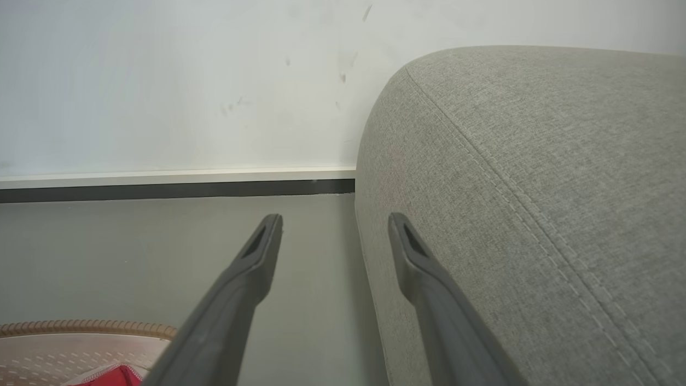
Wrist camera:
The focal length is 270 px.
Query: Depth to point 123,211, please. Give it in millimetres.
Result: 526
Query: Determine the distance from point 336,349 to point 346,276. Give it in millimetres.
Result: 116
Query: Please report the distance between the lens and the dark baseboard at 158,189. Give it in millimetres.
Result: 543
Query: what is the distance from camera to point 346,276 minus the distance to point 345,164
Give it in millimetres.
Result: -104
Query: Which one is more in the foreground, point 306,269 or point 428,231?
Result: point 428,231
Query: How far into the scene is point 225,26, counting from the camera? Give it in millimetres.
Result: 384
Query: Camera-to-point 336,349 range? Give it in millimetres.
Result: 349
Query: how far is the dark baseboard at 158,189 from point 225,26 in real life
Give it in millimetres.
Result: 352
